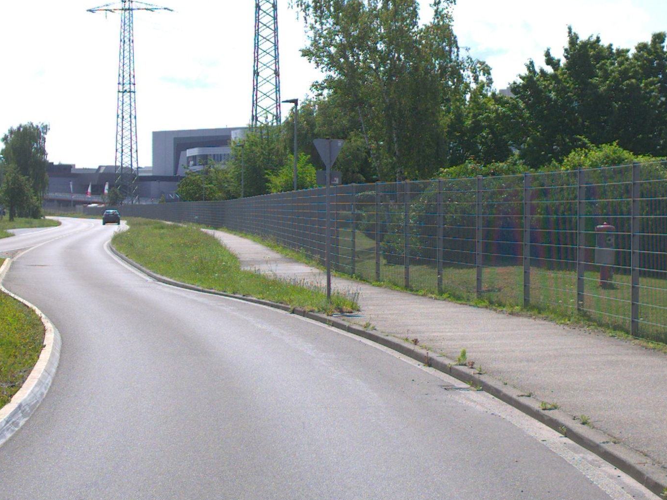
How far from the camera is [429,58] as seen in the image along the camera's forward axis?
4748cm

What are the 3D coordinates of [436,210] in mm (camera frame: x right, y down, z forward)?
(1905, -734, 30889)

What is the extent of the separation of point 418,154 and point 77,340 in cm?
2904

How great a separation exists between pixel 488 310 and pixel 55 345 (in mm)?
9187

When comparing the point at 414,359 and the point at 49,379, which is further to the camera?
the point at 414,359

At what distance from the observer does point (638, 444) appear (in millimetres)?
11411

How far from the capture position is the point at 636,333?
2013cm

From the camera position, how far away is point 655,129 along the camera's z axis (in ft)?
213

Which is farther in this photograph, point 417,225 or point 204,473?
point 417,225

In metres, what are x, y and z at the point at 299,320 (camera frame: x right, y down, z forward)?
(-0.51, 1.06, 25.44)

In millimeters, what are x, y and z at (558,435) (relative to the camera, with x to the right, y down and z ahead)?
(1681, 1379, 12513)

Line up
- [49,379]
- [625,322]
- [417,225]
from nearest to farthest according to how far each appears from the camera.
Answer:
[49,379], [625,322], [417,225]

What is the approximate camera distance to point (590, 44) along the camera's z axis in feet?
214

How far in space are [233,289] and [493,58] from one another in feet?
58.2

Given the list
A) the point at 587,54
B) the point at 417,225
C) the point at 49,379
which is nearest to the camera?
the point at 49,379

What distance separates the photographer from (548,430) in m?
12.9

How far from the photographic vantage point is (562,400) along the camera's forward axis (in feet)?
46.2

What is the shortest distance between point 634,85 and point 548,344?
1847 inches

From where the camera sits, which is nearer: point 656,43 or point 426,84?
point 426,84

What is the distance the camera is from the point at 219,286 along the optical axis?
3391 centimetres

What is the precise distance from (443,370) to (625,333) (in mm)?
3372

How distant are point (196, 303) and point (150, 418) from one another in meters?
16.2

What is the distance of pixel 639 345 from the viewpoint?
19.2 metres
